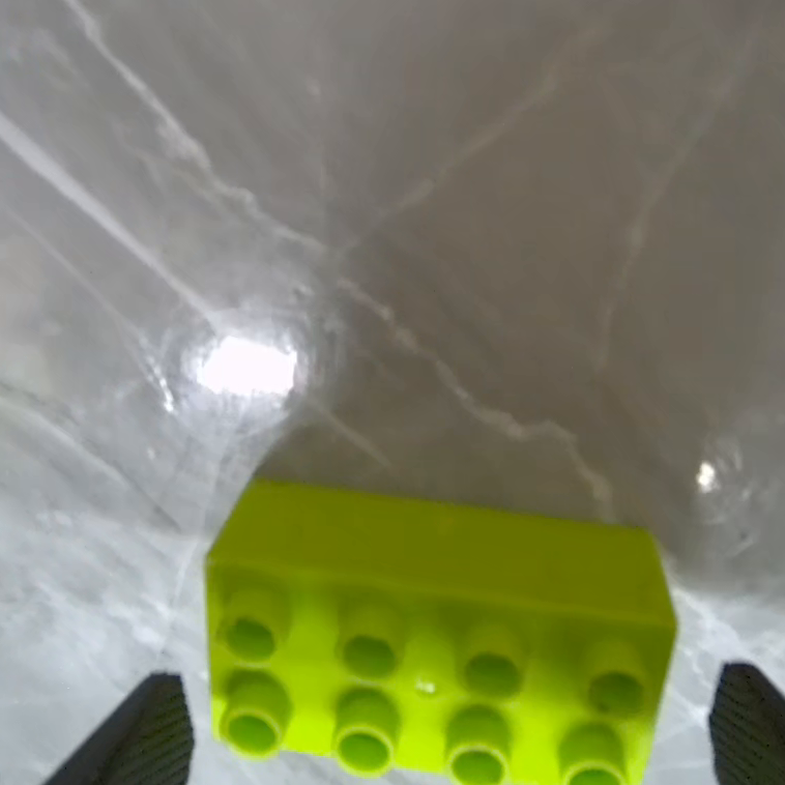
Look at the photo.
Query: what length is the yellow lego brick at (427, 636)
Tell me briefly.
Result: About 62 mm.
